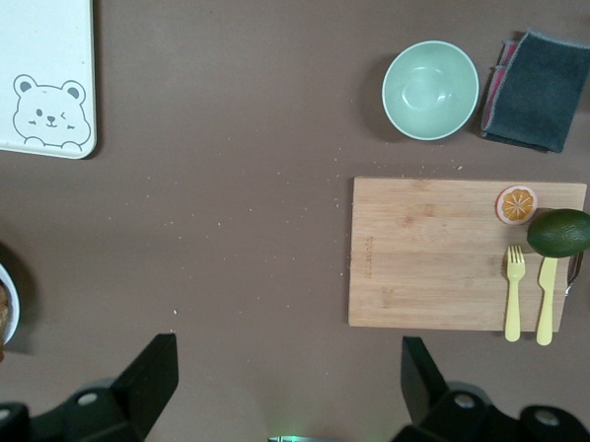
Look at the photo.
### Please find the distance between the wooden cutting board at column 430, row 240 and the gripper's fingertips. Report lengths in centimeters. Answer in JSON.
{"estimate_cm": 43.5}

